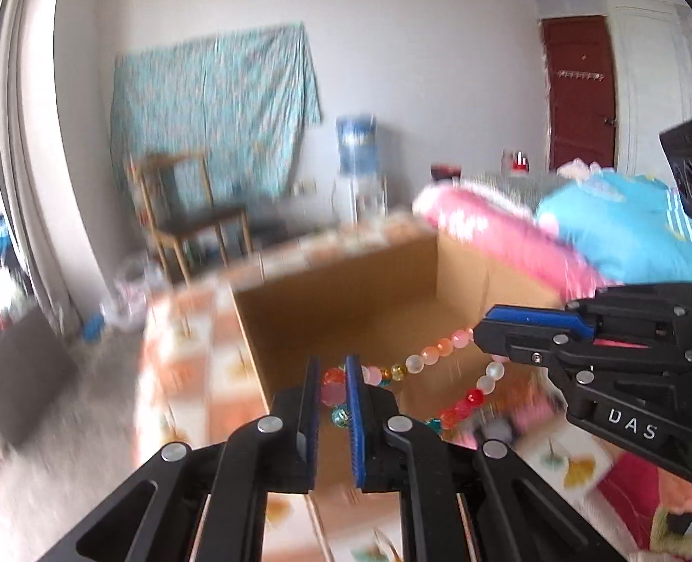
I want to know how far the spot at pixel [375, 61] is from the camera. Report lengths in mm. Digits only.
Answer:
1655
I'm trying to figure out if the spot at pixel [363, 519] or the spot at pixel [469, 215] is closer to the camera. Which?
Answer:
spot at pixel [363, 519]
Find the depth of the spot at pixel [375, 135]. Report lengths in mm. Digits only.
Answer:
1712
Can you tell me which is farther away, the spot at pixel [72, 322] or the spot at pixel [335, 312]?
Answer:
spot at pixel [72, 322]
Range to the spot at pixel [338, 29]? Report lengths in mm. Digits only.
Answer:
1483
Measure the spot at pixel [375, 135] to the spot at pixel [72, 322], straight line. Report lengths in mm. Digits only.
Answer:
2035
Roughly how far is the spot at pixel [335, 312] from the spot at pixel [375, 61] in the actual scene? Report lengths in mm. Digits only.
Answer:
1949
